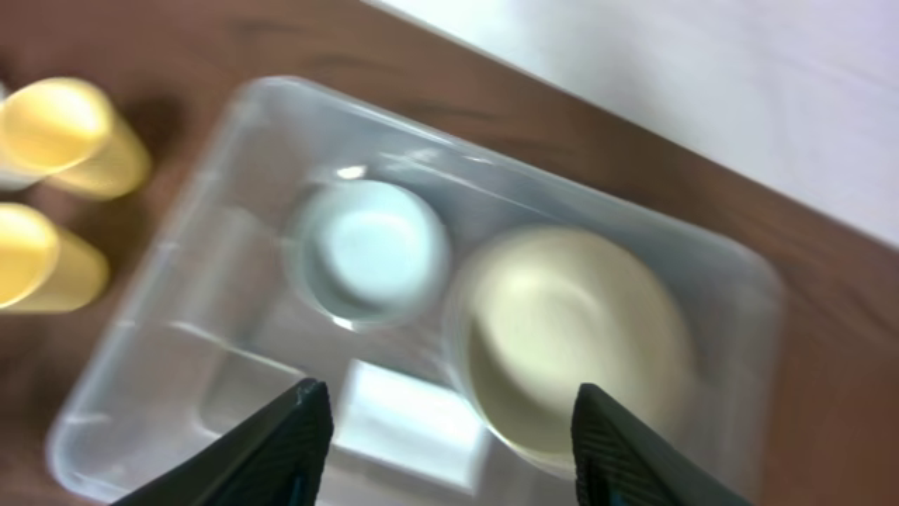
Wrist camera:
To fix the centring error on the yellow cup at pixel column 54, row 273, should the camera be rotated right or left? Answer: left
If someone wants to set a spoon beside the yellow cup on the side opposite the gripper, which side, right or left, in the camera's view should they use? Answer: left
